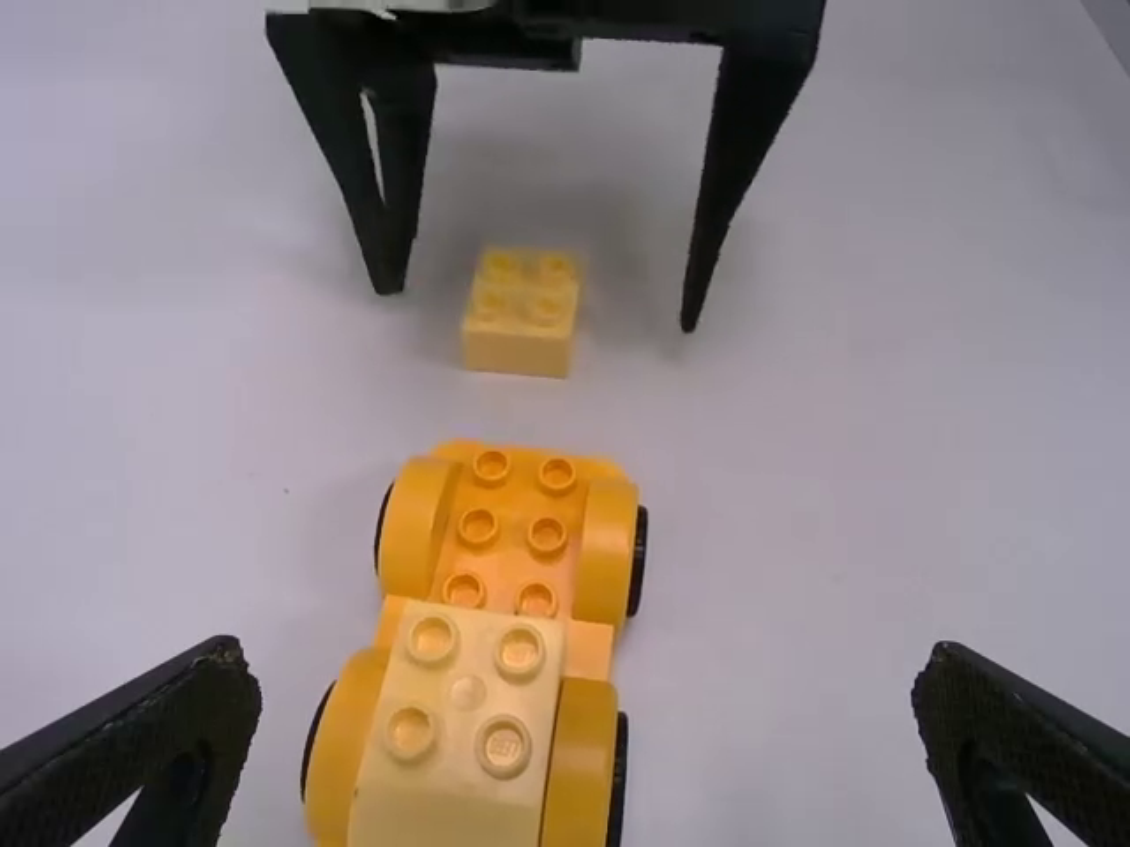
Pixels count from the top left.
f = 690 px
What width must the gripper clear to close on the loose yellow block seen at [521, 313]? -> 3.2cm.
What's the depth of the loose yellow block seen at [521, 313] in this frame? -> 20.1cm.
